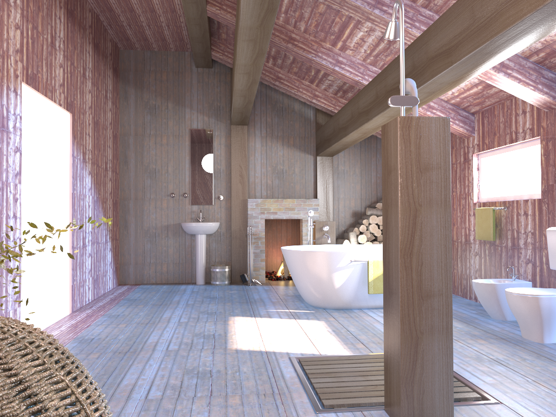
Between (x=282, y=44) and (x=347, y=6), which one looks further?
(x=282, y=44)

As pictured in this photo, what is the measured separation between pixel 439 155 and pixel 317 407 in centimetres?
143

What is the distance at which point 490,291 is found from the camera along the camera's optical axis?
4572 millimetres

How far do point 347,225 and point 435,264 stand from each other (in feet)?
18.2

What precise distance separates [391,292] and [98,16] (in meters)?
5.64

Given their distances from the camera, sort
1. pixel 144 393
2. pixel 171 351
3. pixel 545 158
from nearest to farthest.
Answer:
pixel 144 393 → pixel 171 351 → pixel 545 158

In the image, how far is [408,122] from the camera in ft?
7.46

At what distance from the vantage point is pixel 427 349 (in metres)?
2.26

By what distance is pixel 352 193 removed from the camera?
784 centimetres

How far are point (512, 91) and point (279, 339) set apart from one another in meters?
2.99

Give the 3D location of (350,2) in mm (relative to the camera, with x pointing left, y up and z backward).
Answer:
(-606, 1723, -4027)

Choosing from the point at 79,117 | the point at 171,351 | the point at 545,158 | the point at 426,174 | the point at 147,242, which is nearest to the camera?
the point at 426,174

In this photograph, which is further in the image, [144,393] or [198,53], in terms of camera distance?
[198,53]

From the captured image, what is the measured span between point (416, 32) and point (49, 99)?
135 inches

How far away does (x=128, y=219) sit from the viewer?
293 inches

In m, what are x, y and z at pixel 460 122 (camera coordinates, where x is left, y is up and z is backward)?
(-2.15, 1.01, -5.68)

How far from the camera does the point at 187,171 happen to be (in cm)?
755

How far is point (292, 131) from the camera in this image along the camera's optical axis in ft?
25.4

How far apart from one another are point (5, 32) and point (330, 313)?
3836mm

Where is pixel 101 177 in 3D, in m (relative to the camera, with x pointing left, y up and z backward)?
(2.35, 0.41, -6.42)

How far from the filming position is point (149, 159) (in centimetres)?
748

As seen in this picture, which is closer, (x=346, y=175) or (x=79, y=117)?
(x=79, y=117)

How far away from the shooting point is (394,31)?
270cm
